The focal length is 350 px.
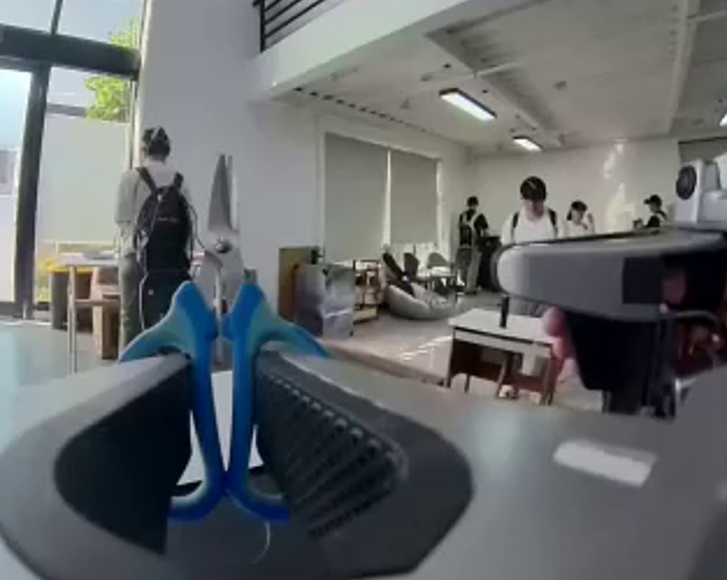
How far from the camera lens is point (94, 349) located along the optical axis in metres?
2.197

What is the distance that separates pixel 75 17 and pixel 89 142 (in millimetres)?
1364

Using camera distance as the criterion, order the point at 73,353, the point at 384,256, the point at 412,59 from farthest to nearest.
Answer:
the point at 384,256 → the point at 412,59 → the point at 73,353

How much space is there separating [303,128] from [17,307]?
3861mm

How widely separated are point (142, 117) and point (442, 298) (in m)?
4.944

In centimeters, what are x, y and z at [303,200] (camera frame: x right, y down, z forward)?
(-72.9, -111.8, 435.4)

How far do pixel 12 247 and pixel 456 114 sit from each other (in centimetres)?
583.3

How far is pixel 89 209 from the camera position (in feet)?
8.201

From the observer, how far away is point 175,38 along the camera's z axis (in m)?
2.554

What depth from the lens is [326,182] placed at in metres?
4.657

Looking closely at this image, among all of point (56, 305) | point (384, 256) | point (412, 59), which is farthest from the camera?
point (384, 256)

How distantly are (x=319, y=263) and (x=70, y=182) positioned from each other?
10.328 ft

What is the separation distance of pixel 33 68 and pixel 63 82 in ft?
1.074

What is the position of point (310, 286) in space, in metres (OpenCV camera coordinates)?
(-0.614, -0.030, 4.219)

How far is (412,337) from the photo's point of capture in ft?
14.822

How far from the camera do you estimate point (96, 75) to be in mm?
2197

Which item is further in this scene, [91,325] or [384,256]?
[384,256]

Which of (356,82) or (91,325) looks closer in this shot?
(91,325)

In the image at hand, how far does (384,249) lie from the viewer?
19.458 feet

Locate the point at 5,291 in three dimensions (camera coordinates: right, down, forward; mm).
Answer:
(-3021, 250, 2070)

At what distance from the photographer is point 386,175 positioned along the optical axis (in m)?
5.744

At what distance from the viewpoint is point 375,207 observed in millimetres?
5605

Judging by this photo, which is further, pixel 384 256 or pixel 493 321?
pixel 384 256
